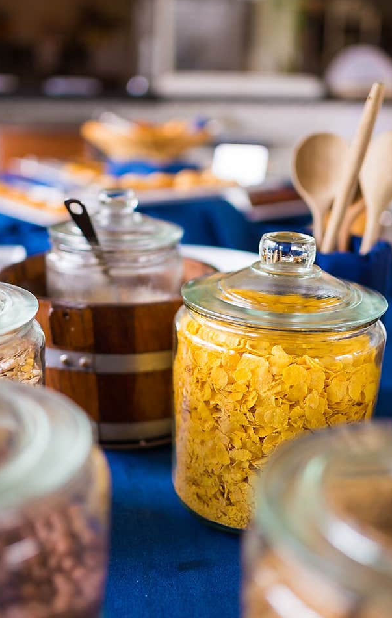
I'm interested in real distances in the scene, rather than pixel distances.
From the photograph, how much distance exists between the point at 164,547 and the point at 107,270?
0.33 m

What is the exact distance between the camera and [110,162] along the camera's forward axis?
2502mm

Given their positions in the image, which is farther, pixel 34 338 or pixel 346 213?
pixel 346 213

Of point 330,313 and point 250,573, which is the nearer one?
point 250,573

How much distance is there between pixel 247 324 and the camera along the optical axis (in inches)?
24.7

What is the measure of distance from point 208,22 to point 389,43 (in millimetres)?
2340

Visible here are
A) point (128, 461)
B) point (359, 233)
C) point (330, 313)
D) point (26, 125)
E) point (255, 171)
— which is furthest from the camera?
point (26, 125)

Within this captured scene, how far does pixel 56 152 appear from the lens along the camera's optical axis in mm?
3871

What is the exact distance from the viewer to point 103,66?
6.72m

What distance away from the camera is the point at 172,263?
35.9 inches

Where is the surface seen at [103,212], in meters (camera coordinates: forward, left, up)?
(0.89, 0.10, 0.11)

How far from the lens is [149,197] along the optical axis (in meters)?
1.84

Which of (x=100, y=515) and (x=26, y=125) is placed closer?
(x=100, y=515)

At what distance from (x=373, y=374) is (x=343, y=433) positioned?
0.87ft

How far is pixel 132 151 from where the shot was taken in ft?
8.35

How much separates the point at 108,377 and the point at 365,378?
291mm

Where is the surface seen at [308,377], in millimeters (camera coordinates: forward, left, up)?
(629, -92, -56)

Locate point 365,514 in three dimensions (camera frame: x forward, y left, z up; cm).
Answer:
(35, -8, -10)

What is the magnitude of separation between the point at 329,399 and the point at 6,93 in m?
3.46

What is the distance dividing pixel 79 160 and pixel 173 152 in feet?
1.01

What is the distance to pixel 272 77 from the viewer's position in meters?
4.78

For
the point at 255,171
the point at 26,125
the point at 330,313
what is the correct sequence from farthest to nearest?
the point at 26,125 > the point at 255,171 > the point at 330,313

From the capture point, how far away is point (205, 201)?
5.77ft
